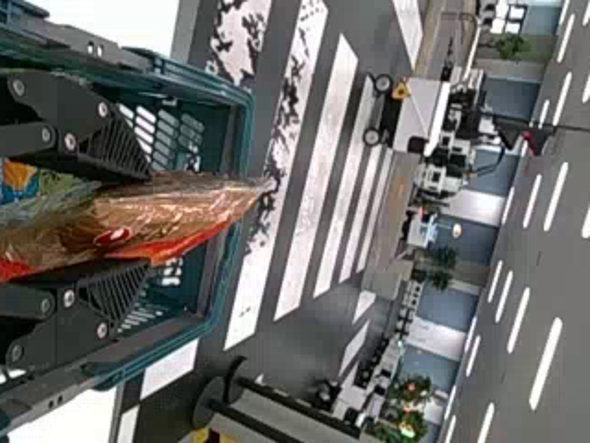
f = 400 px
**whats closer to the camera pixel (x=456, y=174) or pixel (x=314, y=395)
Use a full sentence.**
Comparing pixel (x=456, y=174) and pixel (x=314, y=395), the smaller distance from the camera belongs to pixel (x=314, y=395).

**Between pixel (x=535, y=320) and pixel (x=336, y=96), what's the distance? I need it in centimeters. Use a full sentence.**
The direct distance between pixel (x=535, y=320) and pixel (x=336, y=96) works out to 550 centimetres.

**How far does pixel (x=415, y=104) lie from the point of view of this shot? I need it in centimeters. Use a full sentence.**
In camera coordinates, pixel (x=415, y=104) has a depth of 398 centimetres.

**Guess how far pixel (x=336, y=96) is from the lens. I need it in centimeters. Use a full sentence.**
Pixel (x=336, y=96) has a depth from the camera of 316 centimetres.

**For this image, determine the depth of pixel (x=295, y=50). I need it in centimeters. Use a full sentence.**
From the viewpoint of this photo, pixel (x=295, y=50) is 232 centimetres away.

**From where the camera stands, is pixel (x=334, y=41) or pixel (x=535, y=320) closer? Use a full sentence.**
Of pixel (x=535, y=320) and pixel (x=334, y=41), the one nearer the lens is pixel (x=334, y=41).

